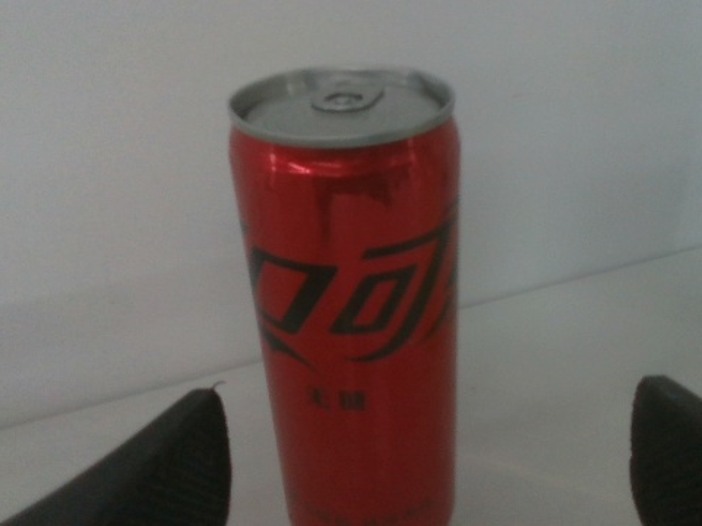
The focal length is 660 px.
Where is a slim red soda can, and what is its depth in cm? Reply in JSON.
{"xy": [344, 145], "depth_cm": 13.6}
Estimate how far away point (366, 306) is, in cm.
15.2
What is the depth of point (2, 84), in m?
0.22
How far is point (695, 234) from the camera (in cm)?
40.0
